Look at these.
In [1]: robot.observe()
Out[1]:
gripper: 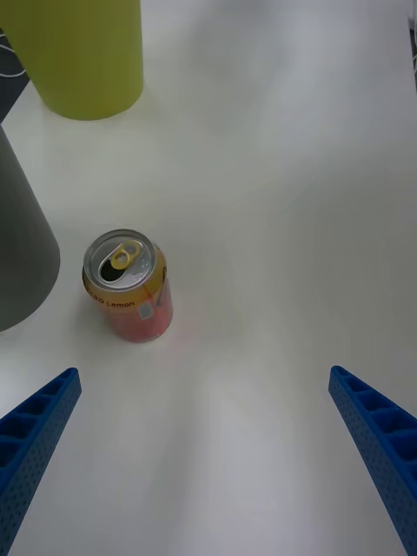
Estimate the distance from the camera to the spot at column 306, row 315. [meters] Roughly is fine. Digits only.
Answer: 0.37
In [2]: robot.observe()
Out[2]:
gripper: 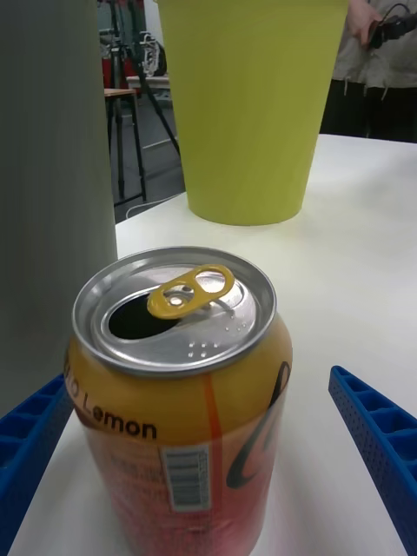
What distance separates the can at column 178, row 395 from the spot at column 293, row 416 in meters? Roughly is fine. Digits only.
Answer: 0.15
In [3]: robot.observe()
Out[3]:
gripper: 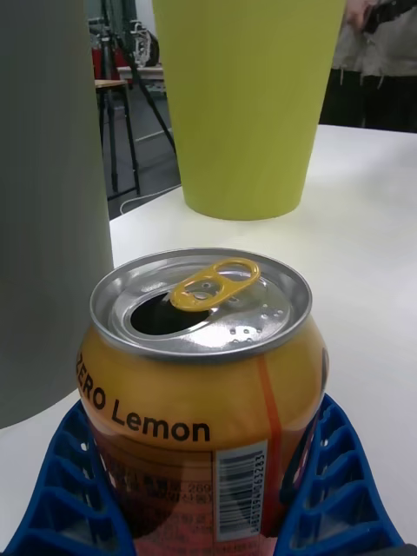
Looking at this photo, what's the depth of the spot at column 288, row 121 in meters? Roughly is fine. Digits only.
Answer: 0.34
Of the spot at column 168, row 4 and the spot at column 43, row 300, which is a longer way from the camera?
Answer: spot at column 168, row 4
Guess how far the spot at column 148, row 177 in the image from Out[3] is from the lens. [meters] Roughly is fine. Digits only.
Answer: 2.72
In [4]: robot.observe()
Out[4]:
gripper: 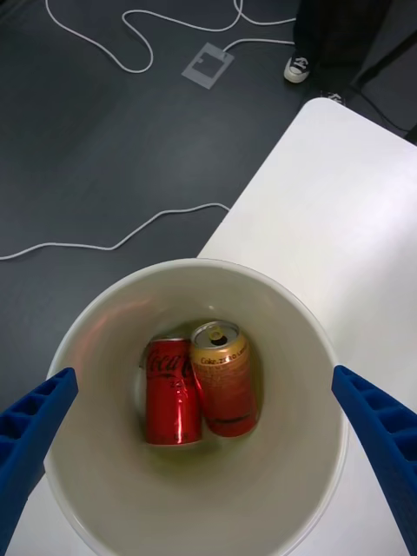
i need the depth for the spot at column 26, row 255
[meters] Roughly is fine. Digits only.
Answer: 1.30
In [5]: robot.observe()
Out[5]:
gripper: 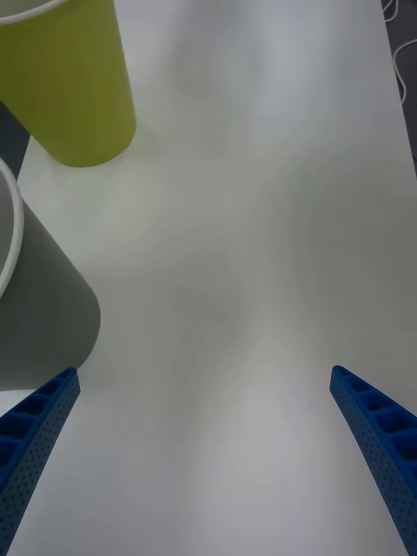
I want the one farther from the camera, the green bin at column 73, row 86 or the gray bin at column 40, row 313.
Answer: green bin
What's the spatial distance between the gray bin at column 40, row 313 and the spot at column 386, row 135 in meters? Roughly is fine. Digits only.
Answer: 0.54
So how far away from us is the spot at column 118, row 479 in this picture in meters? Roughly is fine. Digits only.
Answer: 0.37
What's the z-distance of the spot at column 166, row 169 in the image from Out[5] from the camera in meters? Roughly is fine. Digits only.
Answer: 0.52
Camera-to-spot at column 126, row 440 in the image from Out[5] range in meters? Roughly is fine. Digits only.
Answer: 0.39
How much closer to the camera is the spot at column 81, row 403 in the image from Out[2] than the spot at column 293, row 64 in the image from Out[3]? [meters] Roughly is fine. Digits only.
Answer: 0.22
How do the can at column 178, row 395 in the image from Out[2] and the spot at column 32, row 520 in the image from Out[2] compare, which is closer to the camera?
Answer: can at column 178, row 395 in the image from Out[2]
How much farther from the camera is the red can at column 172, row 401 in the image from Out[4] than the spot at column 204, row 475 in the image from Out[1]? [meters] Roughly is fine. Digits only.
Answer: 0.08
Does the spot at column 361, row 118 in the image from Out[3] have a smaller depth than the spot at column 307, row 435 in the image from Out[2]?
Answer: No.
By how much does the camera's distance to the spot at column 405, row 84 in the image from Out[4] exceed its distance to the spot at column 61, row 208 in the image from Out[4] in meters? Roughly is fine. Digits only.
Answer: 0.25
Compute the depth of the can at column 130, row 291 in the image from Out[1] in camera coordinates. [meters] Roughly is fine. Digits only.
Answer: 0.25
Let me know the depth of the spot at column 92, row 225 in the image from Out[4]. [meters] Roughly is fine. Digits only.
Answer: 1.35
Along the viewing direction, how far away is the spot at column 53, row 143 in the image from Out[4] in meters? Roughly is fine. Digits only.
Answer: 1.45
